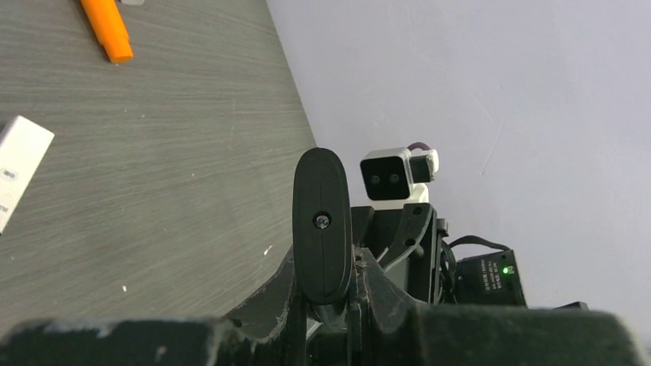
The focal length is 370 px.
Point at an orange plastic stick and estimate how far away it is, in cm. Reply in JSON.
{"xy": [109, 40], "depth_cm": 40.8}
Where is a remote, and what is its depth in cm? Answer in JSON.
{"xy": [8, 166], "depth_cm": 29.2}
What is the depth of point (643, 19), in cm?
60.2
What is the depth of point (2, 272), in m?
0.291
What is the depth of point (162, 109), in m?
0.474
